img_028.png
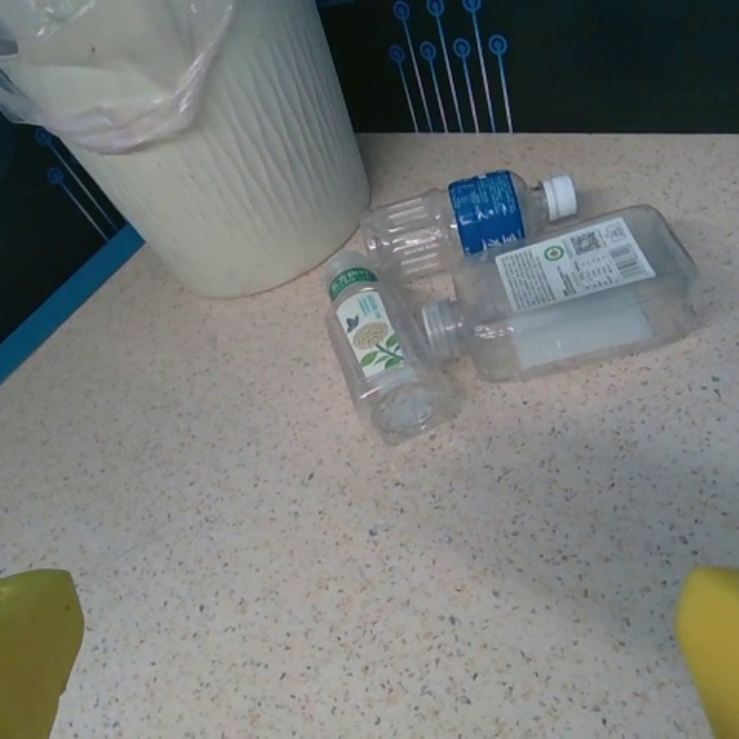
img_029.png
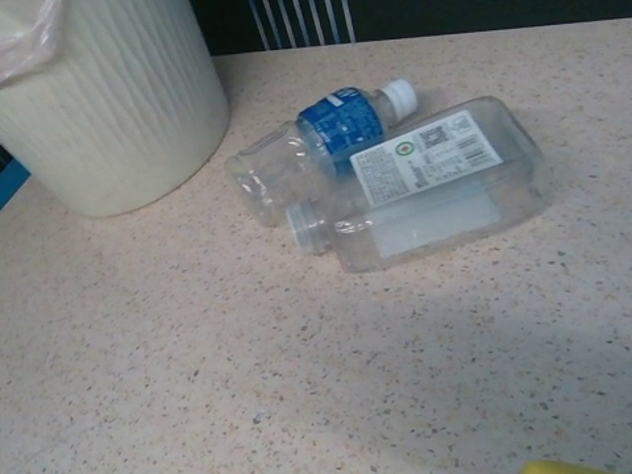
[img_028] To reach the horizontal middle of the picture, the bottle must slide left.
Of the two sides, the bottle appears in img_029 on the right.
